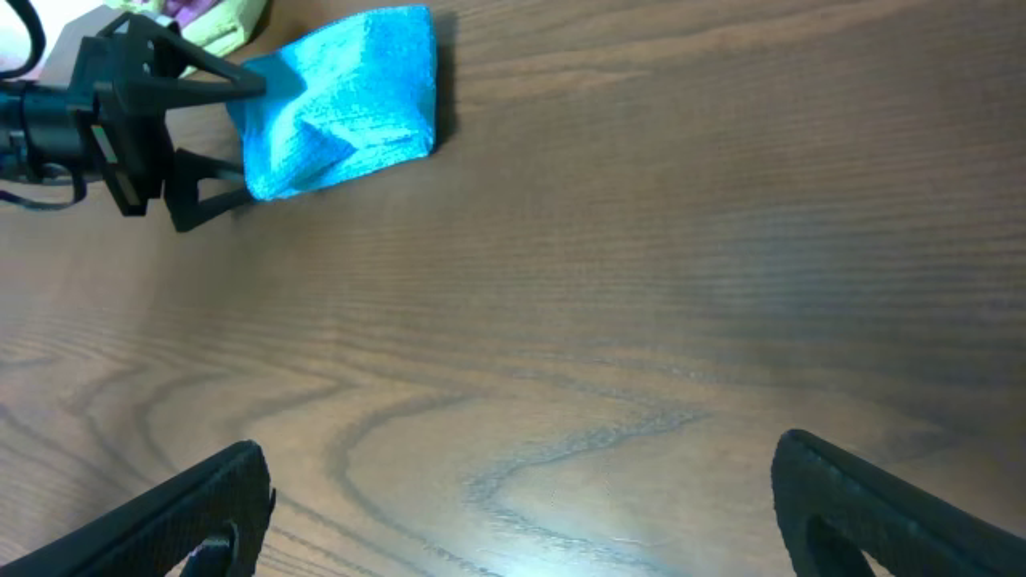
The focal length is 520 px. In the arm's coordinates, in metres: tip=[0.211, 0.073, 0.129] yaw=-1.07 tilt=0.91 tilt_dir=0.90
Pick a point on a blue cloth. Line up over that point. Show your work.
Blue cloth: at (340, 121)
Where the gripper would land: (663, 490)
Offset right in the picture ≈ -0.165 m
Offset up in the picture ≈ 0.211 m
Picture right, in the arm's axes = (cos(yaw), sin(yaw)) = (cos(-1.07), sin(-1.07)) = (0.480, -0.877)
Picture up, in the arm's axes = (-sin(yaw), cos(yaw)) = (0.877, 0.480)
Move = offset right × picture right + offset up × picture up = -0.165 × (0.480, -0.877) + 0.211 × (0.877, 0.480) = (0.106, 0.246) m
Goal = tip + move = (0.211, 0.073) + (0.106, 0.246) = (0.317, 0.319) m
Distance to move = √(0.106² + 0.246²) = 0.268 m
Lined up to begin with (within 0.02 m)? 0.268 ≥ 0.02, so no
